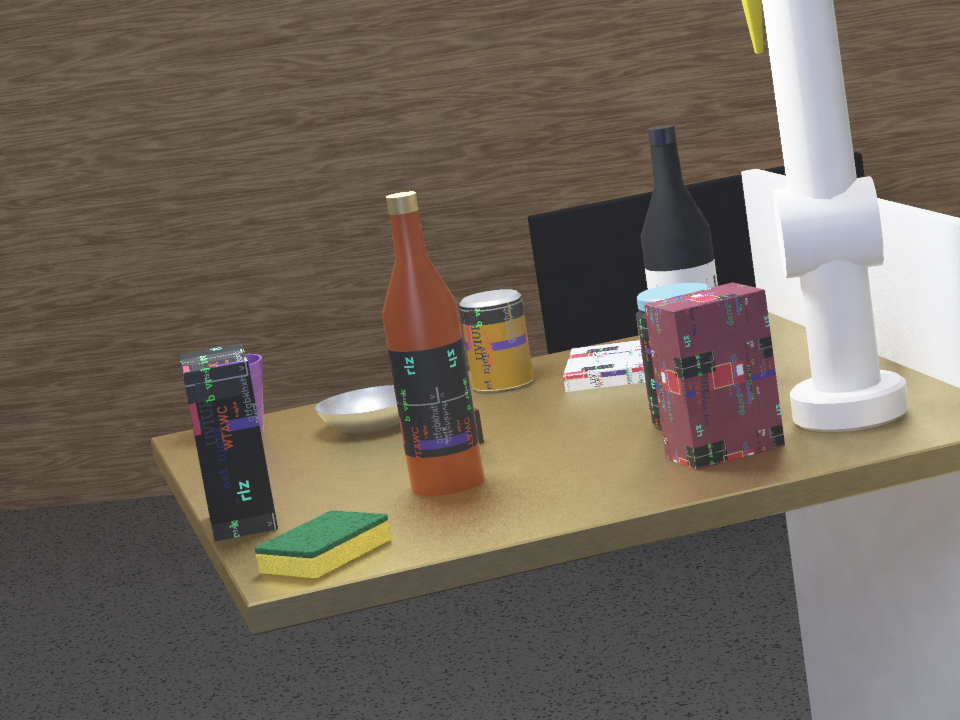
Prompt: In terms of depth, which comes first from the camera: the point at (721, 414) or the can at (496, 341)?
Response: The point at (721, 414) and the can at (496, 341) differ in depth, and the closer of them is the point at (721, 414).

Prompt: depth of the box at (228, 441)
[cm]
Response: Looking through the camera, the box at (228, 441) is about 221 cm away.

Prompt: Figure out whether the point at (757, 420) or the point at (478, 289) is nearer the camera.
Response: In this photo, of the point at (478, 289) and the point at (757, 420), the one closer to the camera is the point at (757, 420).

Prompt: How much farther than the point at (794, 351) is the point at (302, 98) from the camera? [cm]
Response: Behind the point at (794, 351), at a greater camera distance, sits the point at (302, 98), by 316 cm.

Prompt: Camera distance of the bottle at (428, 364)? [cm]
Response: The camera sees the bottle at (428, 364) at a depth of 224 cm.

